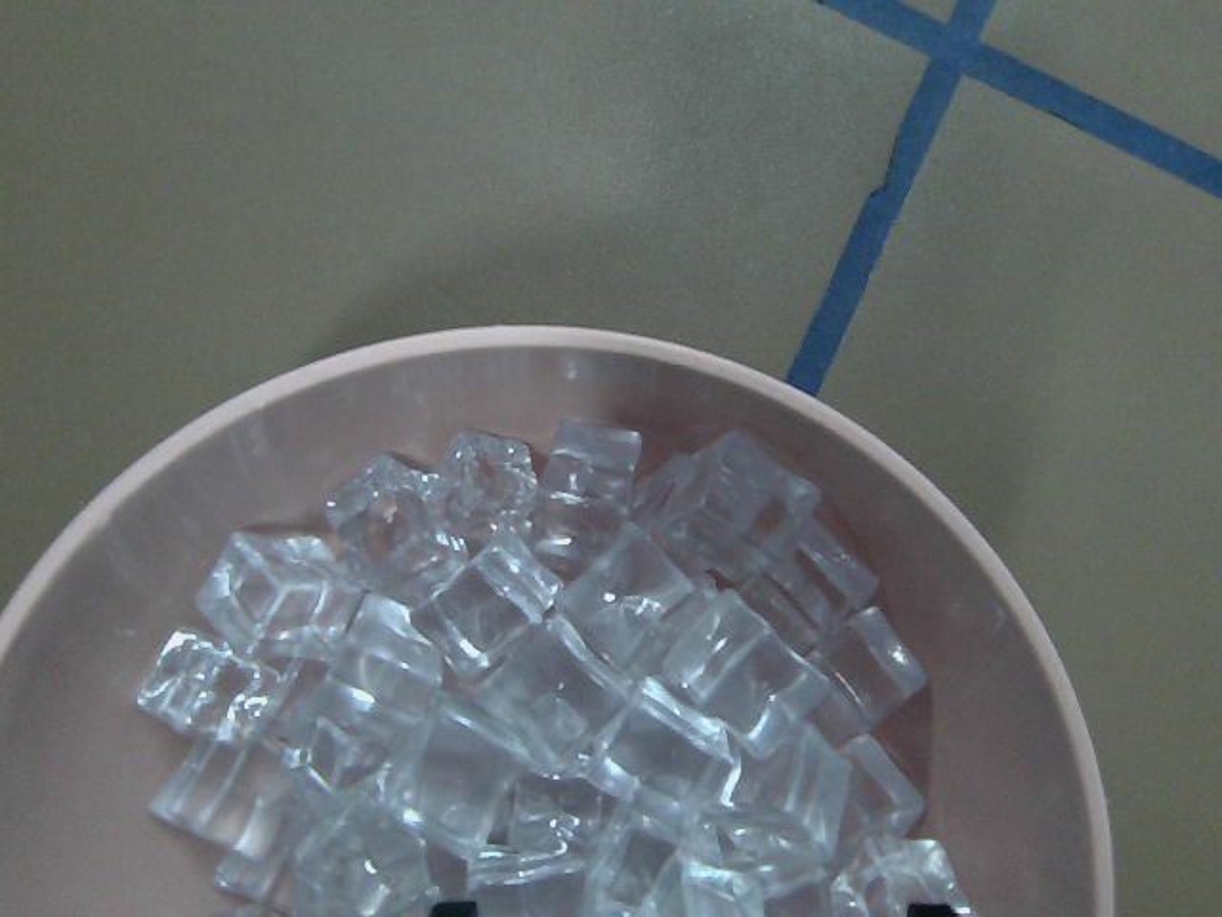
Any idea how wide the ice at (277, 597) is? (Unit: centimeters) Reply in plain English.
The ice at (277, 597) has a width of 3.2 centimeters.
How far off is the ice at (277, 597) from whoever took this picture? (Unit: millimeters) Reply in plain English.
The estimated depth of the ice at (277, 597) from the camera is 190 millimeters.
